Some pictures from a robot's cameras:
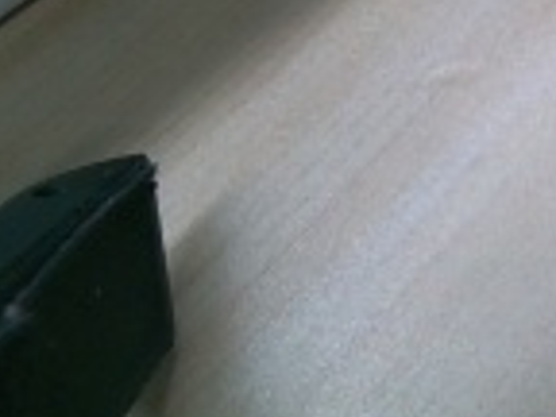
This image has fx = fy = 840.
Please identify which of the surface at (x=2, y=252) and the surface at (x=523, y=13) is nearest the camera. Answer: The surface at (x=2, y=252).
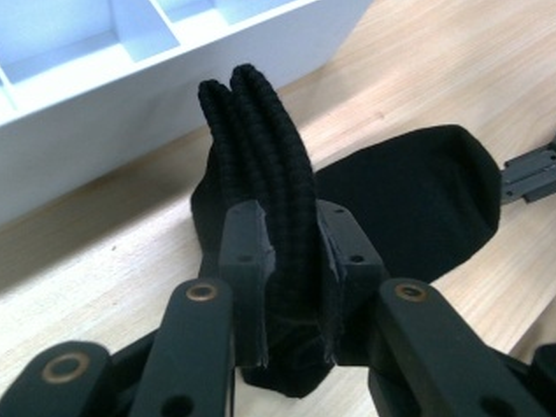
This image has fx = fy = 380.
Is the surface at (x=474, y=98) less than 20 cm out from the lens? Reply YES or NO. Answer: NO.
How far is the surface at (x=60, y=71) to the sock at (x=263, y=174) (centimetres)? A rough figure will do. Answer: 14 cm.
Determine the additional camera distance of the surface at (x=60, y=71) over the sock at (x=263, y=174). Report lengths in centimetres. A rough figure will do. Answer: 7 cm.
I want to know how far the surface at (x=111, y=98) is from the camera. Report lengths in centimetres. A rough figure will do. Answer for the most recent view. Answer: 11 cm.
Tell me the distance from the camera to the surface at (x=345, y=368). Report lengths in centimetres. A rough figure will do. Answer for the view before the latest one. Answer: 10 cm.
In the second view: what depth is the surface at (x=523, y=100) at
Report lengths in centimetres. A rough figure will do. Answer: 29 cm.
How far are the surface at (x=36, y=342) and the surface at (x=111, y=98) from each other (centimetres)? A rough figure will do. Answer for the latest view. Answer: 10 cm.
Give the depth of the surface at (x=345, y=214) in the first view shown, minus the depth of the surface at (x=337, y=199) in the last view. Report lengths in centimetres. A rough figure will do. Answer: -10 cm.
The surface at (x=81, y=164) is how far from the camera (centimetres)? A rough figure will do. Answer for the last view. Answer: 14 cm.
